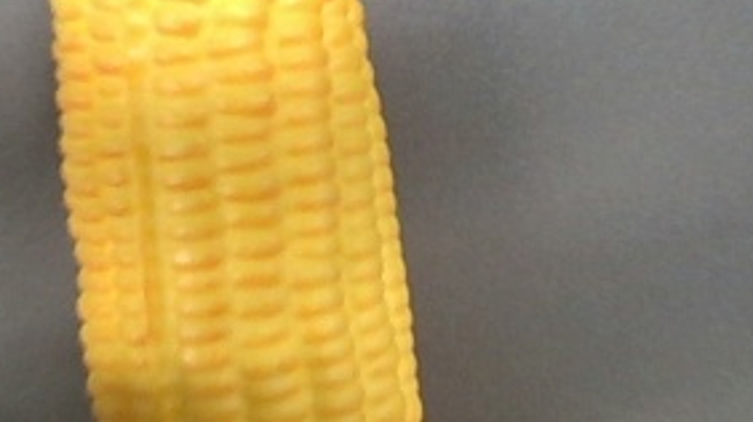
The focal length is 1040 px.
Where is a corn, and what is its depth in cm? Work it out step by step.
Position in the image: (233, 217)
Opposite edges: (62, 163), (383, 121)
Size in the image = √((383 − 62)² + (163 − 121)²) = 324 px
True size ≈ 4.7 cm
Distance from the camera = focal length × true size ÷ size in the image = 1040 × 4.7 ÷ 324 = 15.1 cm
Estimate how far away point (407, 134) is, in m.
0.177
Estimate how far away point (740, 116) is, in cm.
17.6
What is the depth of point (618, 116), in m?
0.176
